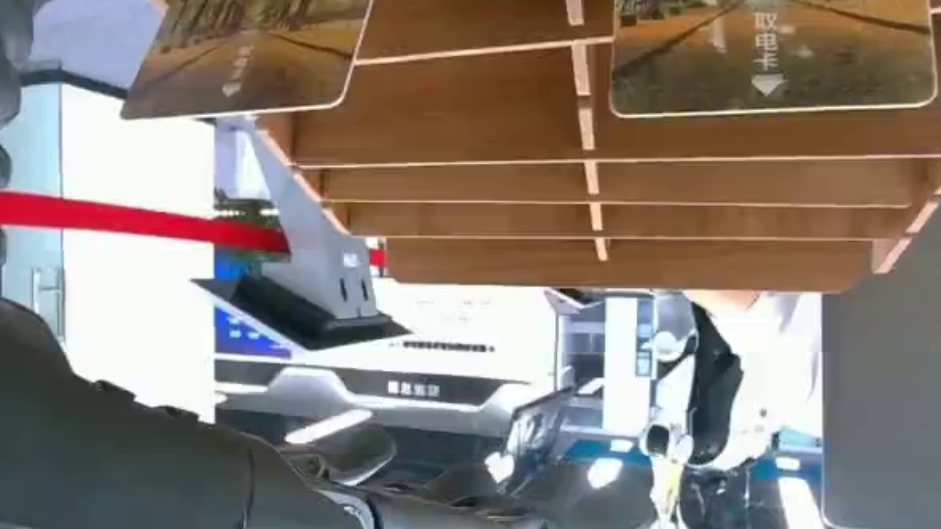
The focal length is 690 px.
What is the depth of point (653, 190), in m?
0.231
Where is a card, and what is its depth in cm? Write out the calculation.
Position in the image: (773, 18)
Endpoints: (618, 25), (929, 10)
Apparent span = sqrt((929 - 618)^2 + (25 - 10)^2) = 311 px
Real span ≈ 5.4 cm
Depth = focal length * real span / apparent span = 690 * 5.4 / 311 = 12.0 cm
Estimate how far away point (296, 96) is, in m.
0.143
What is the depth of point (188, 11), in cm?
16.7
